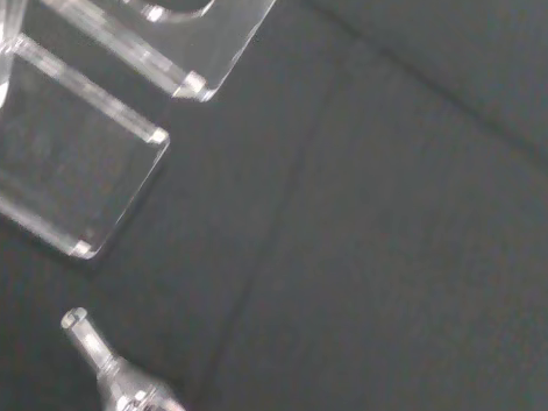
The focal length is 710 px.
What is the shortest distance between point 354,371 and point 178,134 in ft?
0.639

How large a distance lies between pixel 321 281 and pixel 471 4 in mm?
321

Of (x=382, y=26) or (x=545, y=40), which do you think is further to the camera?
(x=545, y=40)

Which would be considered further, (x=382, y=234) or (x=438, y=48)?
(x=438, y=48)

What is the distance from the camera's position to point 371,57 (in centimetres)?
57.0

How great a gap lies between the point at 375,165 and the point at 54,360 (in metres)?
0.270

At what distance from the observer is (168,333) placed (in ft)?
1.379

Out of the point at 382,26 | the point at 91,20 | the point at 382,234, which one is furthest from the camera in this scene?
the point at 382,26

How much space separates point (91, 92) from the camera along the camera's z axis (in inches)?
17.71

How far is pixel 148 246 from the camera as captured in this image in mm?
433

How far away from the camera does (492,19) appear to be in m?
0.653

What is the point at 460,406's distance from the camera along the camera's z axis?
1.628 ft

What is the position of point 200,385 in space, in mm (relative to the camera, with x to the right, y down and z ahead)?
(-43, 107, 418)

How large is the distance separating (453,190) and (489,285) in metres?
0.079

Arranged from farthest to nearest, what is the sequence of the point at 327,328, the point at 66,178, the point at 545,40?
1. the point at 545,40
2. the point at 327,328
3. the point at 66,178

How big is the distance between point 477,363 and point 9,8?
0.384 meters

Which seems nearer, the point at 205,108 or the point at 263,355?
the point at 263,355

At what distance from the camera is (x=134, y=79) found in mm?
467

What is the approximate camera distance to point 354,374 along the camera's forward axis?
1.534ft

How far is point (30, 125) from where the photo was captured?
16.73 inches

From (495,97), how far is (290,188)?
0.765ft

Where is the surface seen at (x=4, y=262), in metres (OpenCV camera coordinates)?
(-0.149, 0.032, 0.392)

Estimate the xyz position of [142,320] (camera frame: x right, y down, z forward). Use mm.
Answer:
(-77, 68, 416)
